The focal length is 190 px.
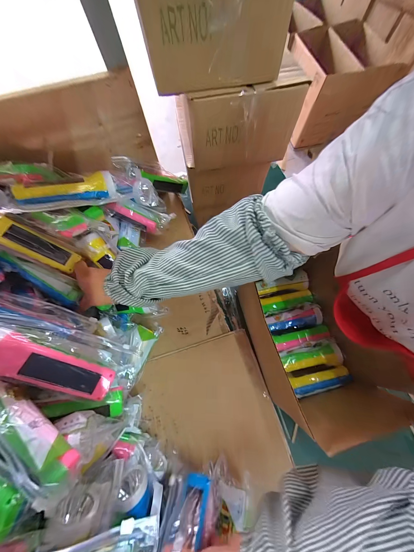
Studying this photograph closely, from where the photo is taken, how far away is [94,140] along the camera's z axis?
42.6 centimetres

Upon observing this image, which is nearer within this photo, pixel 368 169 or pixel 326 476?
pixel 368 169

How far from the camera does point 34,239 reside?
342mm

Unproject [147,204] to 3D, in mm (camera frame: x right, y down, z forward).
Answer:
(-143, -173, 458)

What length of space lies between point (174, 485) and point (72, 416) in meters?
0.214

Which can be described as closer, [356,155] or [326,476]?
[356,155]

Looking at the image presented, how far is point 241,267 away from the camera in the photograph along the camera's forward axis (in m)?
0.232

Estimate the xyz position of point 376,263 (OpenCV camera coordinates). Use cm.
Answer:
(19.5, -1.5, 21.8)

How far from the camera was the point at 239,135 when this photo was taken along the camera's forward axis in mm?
317

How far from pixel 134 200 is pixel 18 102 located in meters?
0.234

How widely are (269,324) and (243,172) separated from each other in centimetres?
33.3

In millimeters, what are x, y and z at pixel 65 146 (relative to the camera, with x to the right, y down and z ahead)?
(-314, -287, 420)

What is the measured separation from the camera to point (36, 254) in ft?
1.132

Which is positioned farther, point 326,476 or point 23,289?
point 23,289

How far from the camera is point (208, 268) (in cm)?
24.9

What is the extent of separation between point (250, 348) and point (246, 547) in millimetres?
279

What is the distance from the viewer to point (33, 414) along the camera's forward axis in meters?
0.227

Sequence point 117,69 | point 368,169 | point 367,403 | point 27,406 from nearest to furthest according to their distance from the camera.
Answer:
point 368,169 → point 27,406 → point 367,403 → point 117,69

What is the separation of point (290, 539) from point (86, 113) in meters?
0.725

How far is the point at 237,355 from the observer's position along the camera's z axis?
0.454 m

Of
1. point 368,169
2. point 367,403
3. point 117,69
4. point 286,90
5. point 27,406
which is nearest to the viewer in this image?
point 368,169

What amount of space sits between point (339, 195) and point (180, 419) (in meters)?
0.487

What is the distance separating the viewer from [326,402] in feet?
1.129
